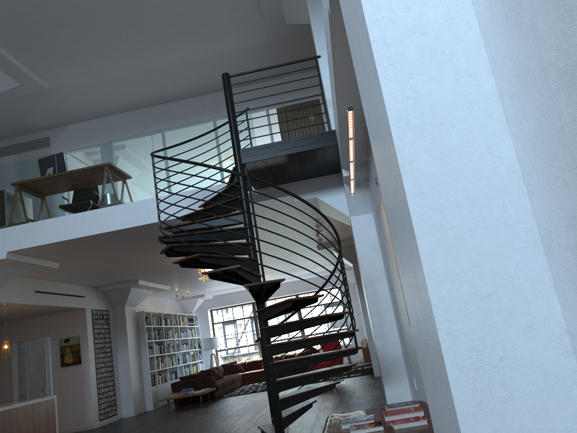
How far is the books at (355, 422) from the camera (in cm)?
367.8
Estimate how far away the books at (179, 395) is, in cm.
1166.4
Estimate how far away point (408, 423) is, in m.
3.35
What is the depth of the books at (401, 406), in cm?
399.4
